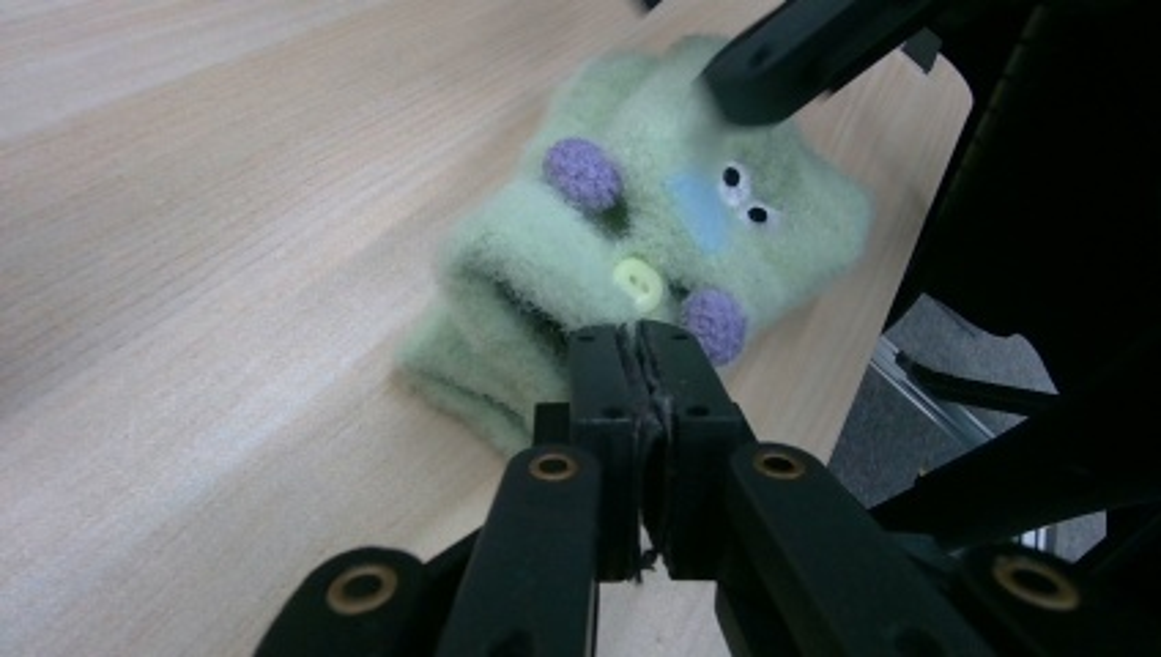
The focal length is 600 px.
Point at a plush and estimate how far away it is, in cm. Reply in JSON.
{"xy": [674, 217], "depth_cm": 12.3}
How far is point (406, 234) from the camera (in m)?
0.147
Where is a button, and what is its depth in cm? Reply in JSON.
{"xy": [639, 280], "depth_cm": 12.2}
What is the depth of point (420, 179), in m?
0.156
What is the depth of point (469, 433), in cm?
13.1
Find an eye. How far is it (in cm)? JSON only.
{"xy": [735, 176], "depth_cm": 13.4}
